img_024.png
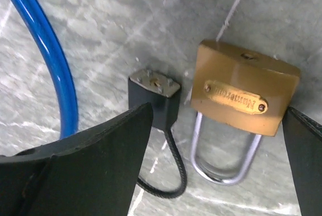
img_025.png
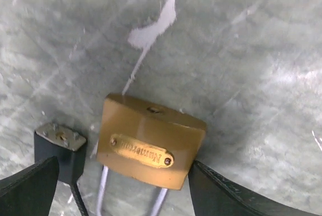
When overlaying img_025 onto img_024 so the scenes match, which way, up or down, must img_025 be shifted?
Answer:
up
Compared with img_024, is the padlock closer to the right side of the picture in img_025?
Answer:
no
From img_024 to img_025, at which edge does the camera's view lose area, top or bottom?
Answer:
bottom
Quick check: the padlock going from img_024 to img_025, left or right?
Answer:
left
